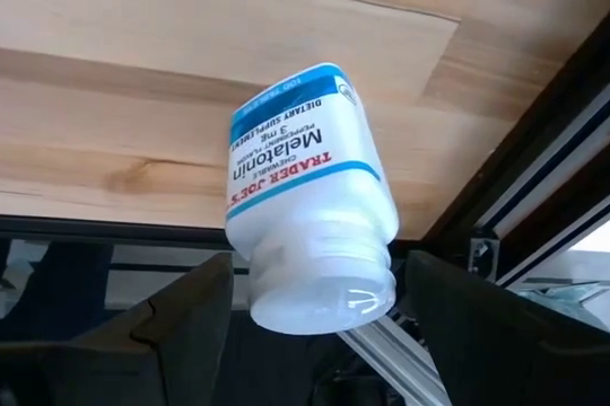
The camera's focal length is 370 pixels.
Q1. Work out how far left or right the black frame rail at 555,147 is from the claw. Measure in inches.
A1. 3.8in to the right, roughly.

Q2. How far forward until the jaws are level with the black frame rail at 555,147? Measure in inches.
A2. The black frame rail at 555,147: 2.0in.

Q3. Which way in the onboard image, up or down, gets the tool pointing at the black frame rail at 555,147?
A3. Up, in its own frame.

